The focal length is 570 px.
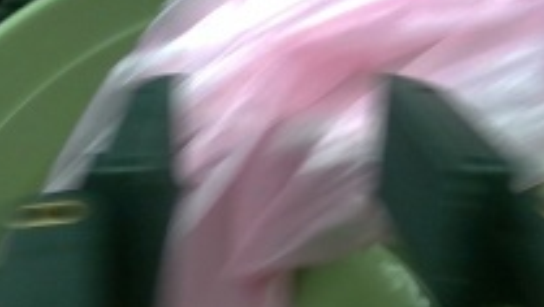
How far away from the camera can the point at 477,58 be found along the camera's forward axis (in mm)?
124

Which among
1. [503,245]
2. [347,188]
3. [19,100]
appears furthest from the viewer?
[19,100]

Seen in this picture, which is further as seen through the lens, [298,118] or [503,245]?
[298,118]

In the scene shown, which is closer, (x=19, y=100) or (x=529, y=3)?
(x=529, y=3)

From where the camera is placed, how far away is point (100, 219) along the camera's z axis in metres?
0.07

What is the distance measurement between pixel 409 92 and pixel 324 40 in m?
0.04

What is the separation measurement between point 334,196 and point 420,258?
38 mm

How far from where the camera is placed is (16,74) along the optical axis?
228mm

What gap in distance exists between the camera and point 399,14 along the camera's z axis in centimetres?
12.7

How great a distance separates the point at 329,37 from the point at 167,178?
2.49 inches

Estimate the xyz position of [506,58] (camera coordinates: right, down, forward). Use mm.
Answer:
(49, -20, 121)

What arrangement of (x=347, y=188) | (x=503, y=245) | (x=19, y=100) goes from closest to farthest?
(x=503, y=245) < (x=347, y=188) < (x=19, y=100)

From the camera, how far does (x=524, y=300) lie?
0.07 m

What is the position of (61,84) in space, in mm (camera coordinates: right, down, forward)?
(-93, -31, 243)

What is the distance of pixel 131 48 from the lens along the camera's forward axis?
0.831 ft

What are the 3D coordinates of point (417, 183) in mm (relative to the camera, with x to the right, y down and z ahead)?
(22, 4, 87)

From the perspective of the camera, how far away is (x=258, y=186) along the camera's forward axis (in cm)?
12.7

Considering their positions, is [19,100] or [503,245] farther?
[19,100]

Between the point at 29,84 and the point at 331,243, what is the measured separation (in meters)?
0.16

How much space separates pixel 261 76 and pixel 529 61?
2.22 inches

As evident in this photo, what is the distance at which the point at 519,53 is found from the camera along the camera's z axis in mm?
121

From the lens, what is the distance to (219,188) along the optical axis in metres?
0.12

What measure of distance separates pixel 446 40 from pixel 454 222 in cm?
5.9
